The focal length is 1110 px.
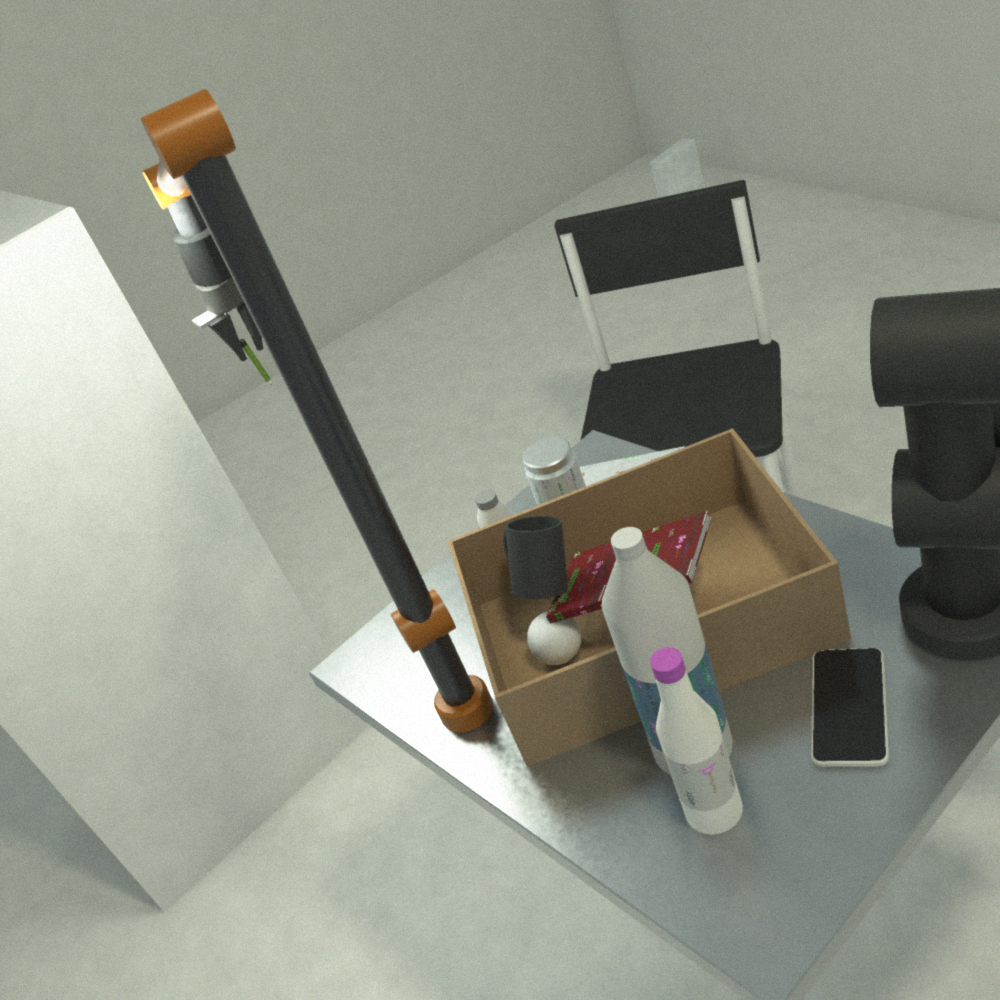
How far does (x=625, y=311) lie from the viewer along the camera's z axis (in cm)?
381.6

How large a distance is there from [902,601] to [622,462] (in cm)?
48.3

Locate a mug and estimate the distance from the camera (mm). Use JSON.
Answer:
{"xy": [536, 557], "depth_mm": 1328}

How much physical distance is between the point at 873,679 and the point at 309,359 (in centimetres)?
69.2

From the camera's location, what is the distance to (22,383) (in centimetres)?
188.9

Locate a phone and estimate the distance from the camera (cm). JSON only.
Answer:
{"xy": [849, 708], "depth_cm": 119.1}

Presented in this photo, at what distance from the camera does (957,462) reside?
42.04 inches

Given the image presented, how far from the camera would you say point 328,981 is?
2.145 meters

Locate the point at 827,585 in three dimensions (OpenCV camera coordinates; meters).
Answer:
(0.359, 0.094, 1.221)

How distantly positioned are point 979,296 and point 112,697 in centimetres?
176.5

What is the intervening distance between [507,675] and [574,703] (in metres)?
0.174

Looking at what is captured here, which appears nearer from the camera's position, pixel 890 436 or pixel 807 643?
pixel 807 643

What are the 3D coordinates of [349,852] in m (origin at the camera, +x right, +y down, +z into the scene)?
(-0.321, 0.752, 2.372)

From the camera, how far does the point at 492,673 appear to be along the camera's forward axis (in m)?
1.237

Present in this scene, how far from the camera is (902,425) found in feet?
9.515

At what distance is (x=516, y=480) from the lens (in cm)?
324.1

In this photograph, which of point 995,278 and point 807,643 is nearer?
point 807,643

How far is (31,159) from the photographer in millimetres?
3528

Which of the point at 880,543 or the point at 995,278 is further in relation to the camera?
the point at 995,278
